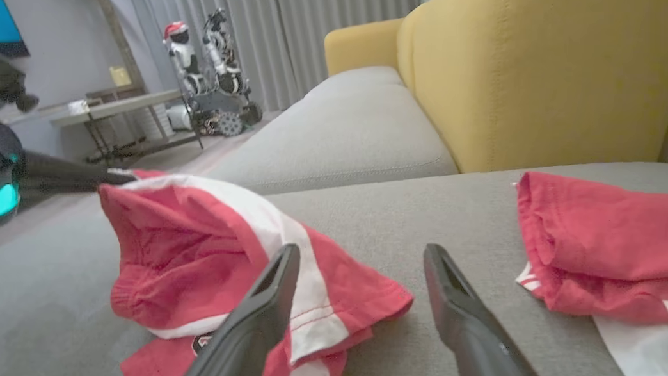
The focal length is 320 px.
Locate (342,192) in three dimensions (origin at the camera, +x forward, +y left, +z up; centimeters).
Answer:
(40.9, -1.1, -0.6)

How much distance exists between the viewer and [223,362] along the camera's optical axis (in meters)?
0.065

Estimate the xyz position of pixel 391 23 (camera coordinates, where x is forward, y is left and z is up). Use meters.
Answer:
(2.590, -0.455, 1.269)

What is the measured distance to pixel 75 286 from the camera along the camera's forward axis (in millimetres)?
315

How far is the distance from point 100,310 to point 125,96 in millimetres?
3047

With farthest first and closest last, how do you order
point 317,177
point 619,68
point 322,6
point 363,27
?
point 322,6 > point 363,27 > point 317,177 > point 619,68

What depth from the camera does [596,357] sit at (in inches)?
5.80

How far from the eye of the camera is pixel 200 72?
3538mm

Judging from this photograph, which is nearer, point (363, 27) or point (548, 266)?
point (548, 266)

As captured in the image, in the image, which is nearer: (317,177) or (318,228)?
(318,228)

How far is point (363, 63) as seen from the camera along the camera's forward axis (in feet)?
8.784

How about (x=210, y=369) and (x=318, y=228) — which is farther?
(x=318, y=228)

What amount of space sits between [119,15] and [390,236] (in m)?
3.930

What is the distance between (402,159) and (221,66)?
261.4cm

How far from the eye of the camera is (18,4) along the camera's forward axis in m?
2.390

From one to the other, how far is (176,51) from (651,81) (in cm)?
374.3

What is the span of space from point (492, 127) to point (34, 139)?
260.3 cm

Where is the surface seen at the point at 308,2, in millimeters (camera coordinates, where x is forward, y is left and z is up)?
(3354, 245, 1811)

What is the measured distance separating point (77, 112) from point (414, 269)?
229.3 centimetres

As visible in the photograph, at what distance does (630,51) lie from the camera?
41.8cm

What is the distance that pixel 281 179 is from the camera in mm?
635

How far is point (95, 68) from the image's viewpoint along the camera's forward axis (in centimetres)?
293.5

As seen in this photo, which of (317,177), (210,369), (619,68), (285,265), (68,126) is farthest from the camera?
(68,126)
